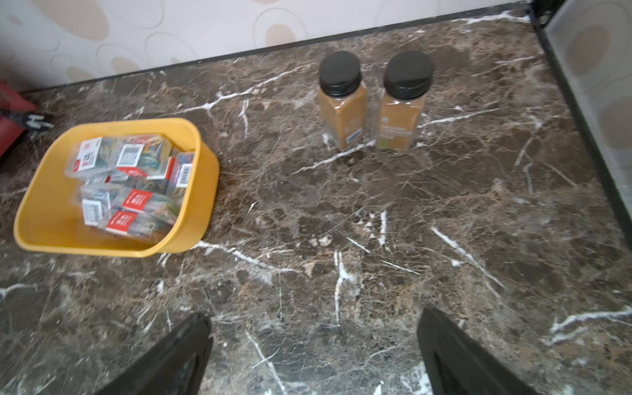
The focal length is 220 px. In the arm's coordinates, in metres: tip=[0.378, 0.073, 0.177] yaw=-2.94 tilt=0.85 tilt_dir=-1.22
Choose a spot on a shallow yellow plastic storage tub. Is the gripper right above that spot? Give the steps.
Shallow yellow plastic storage tub: pixel (53, 220)
Where the gripper would land: (339, 302)
Gap right in the picture ≈ -0.394 m
Gap up in the picture ≈ 0.092 m
Picture right, in the arm's axes = (cos(yaw), sin(yaw)) = (cos(-2.94), sin(-2.94)) = (-0.980, -0.200)
Picture up, in the arm's axes = (-sin(yaw), cos(yaw)) = (0.200, -0.980)
Move = gap right × picture right + gap up × picture up = -0.394 × (-0.980, -0.200) + 0.092 × (0.200, -0.980) = (0.405, -0.011) m
Target = tip + move = (0.378, 0.073) + (0.405, -0.011) = (0.783, 0.062) m
Distance to move = √(0.405² + (-0.011)²) = 0.405 m
Lined up (within 0.02 m)? 0.405 ≥ 0.02, so no
